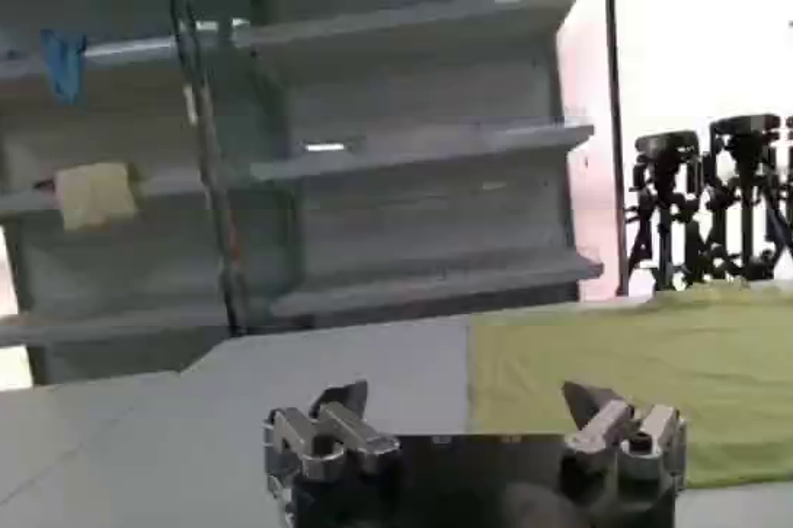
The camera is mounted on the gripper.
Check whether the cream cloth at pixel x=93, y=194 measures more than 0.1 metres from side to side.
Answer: Yes
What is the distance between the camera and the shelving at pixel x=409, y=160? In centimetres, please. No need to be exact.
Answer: It's roughly 121 centimetres from the lens.
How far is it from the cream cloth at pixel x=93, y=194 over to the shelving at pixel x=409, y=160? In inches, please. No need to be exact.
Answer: Straight line: 32 inches.
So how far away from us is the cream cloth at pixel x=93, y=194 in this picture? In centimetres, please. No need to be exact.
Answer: 123 centimetres, roughly.
